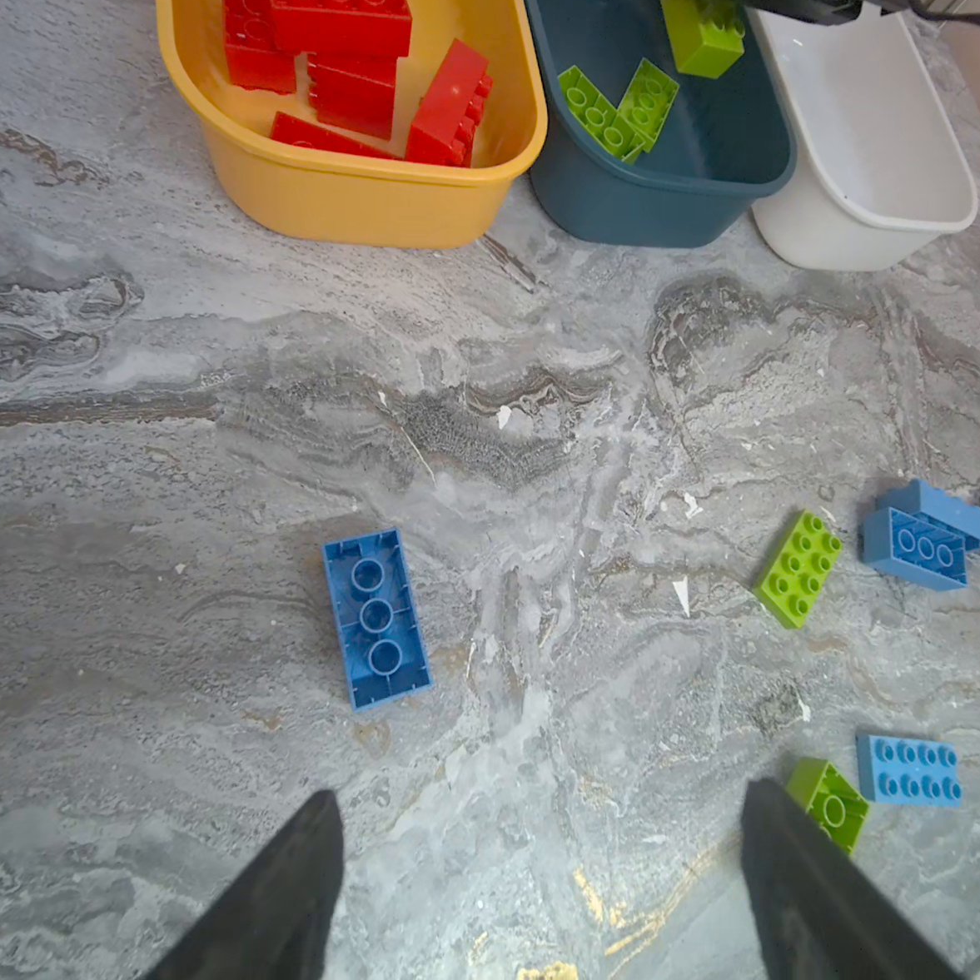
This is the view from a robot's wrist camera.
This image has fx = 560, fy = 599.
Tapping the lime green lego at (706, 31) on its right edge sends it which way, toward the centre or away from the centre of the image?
toward the centre

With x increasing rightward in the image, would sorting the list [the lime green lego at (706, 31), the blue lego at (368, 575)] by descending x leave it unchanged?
yes

